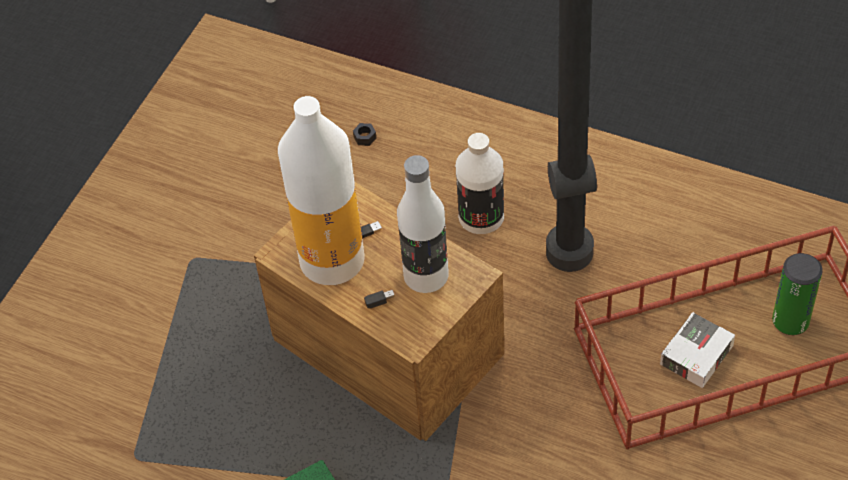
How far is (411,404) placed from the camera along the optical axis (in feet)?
7.148

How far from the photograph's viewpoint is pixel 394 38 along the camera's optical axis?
156.50 inches

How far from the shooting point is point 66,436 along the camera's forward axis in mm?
2279

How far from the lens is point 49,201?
12.229 ft

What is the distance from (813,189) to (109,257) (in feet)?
5.872

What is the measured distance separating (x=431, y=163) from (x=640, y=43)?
1.518 meters

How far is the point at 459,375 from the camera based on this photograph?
2.222 meters

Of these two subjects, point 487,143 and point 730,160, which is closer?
point 487,143

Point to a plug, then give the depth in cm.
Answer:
[378, 298], 213.2 cm

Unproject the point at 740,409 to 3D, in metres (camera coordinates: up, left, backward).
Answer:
(-0.233, -0.435, -2.237)

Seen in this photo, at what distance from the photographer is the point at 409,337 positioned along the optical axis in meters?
2.108

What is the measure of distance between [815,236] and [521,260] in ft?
1.399

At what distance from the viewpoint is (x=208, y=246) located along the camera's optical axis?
246.4 centimetres

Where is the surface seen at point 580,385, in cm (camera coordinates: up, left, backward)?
(-20.4, -22.0, -228.5)

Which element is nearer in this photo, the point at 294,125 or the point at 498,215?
the point at 294,125

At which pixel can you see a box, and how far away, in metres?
[697,350], 2.275 metres

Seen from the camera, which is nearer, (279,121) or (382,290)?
(382,290)

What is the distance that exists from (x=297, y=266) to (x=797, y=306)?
2.273 ft

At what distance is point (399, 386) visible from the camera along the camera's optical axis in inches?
85.19
